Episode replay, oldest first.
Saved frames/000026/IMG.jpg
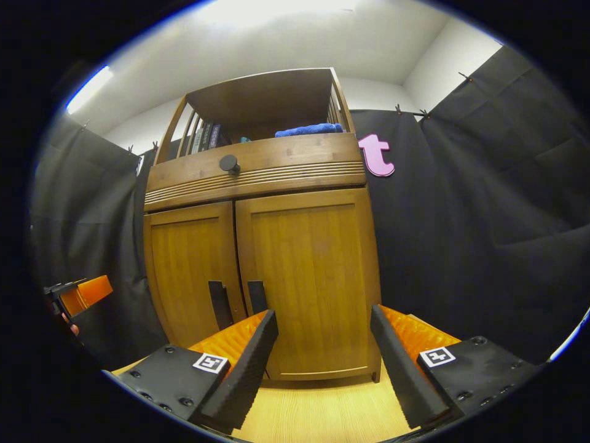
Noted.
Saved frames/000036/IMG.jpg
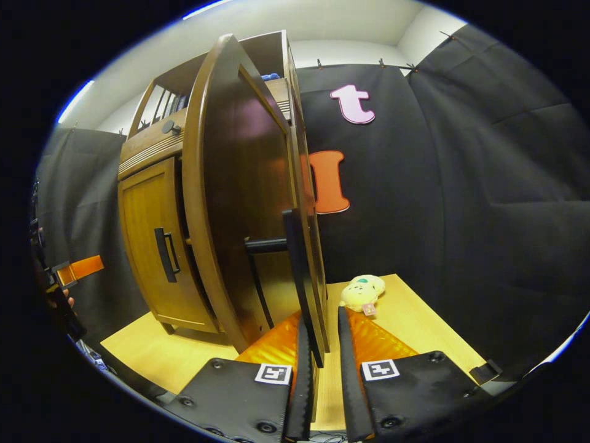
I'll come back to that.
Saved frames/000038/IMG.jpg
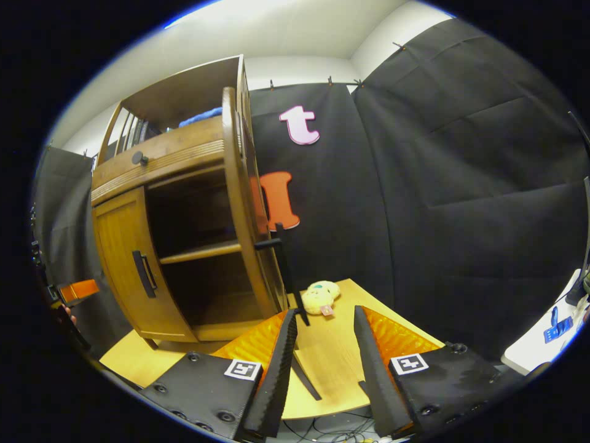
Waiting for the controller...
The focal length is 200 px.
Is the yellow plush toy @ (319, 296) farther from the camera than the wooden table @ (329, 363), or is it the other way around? the yellow plush toy
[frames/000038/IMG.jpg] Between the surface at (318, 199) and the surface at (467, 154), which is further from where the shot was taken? the surface at (318, 199)
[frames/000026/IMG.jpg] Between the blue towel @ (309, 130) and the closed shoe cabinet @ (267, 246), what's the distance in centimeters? 34.6 cm
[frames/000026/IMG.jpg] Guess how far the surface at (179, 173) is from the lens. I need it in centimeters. 40.6 cm
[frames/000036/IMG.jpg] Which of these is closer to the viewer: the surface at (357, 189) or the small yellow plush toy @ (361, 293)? the small yellow plush toy @ (361, 293)
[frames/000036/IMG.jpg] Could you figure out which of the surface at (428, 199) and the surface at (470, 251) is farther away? the surface at (428, 199)
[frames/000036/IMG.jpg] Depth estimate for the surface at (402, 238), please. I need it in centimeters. 84.0 cm
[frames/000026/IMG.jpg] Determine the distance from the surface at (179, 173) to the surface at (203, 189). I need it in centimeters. 10.1 cm
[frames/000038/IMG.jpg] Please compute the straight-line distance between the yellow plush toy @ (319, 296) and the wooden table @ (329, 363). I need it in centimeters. 32.5 cm
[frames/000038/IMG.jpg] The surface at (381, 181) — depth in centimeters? 98.8 cm
